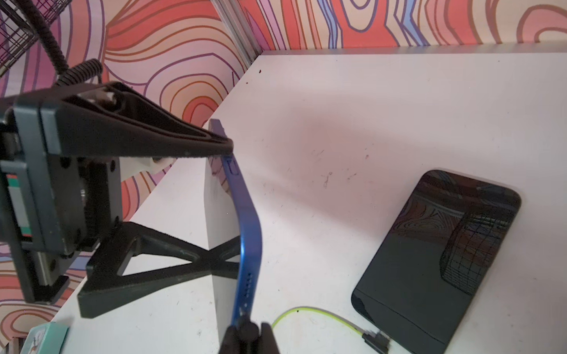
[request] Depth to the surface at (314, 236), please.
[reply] 11.6 inches.
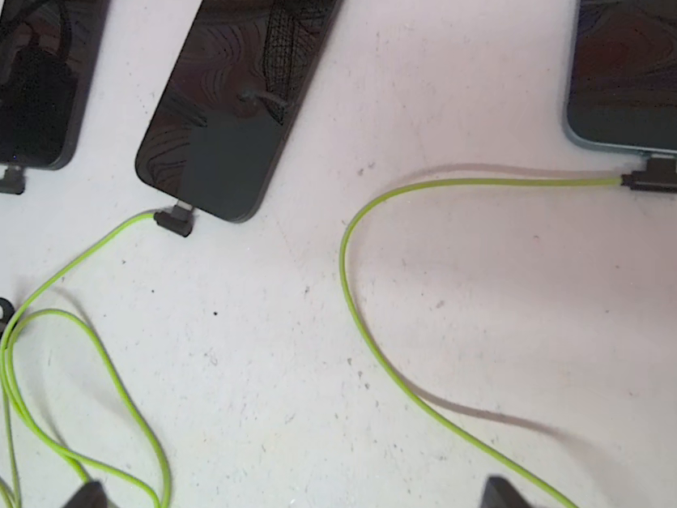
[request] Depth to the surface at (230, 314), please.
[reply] 9.8 inches.
